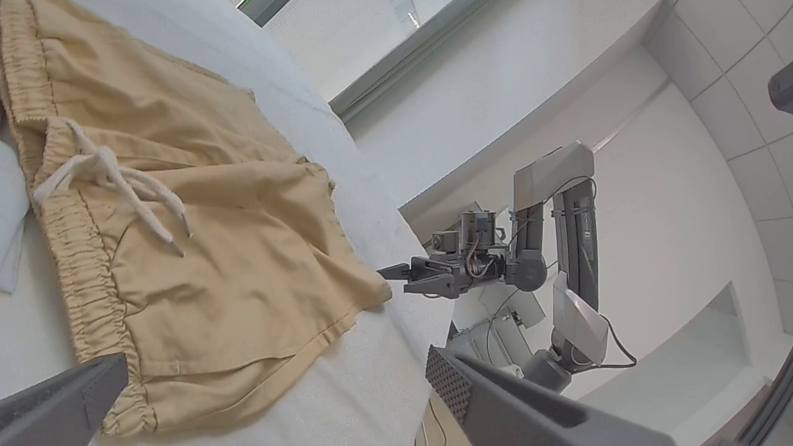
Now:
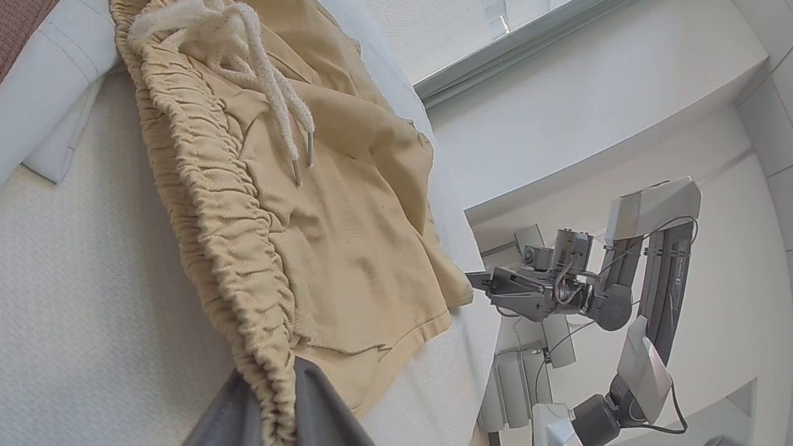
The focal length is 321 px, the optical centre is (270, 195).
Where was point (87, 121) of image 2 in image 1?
[21, 248]
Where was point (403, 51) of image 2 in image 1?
[320, 66]
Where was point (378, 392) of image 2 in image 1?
[272, 394]
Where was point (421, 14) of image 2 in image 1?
[329, 29]
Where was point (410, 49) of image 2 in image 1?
[325, 64]
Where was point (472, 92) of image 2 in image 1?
[392, 91]
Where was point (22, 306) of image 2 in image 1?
[8, 366]
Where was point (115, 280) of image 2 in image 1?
[56, 343]
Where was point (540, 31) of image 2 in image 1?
[445, 23]
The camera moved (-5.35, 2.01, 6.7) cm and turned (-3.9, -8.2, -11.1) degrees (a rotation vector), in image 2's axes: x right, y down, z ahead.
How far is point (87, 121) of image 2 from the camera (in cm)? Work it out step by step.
Same point in image 1: (21, 248)
Lens distortion: too large to triangulate
Depth by eye ~ 10.1 cm
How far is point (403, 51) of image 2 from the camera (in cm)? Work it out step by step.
Same point in image 1: (320, 66)
Lens distortion: too large to triangulate
Depth by eye ~ 174.1 cm
